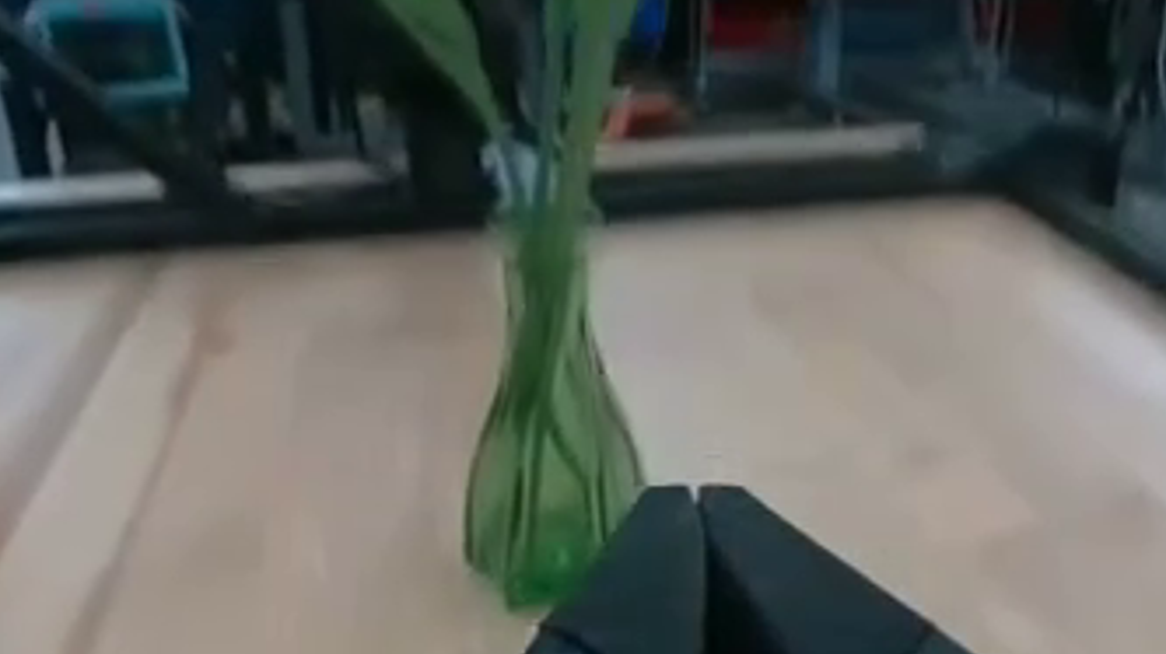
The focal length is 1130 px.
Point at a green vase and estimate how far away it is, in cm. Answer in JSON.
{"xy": [554, 487], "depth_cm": 35.7}
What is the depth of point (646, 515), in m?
0.099
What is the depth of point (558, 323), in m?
0.338
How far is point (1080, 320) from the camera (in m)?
0.577
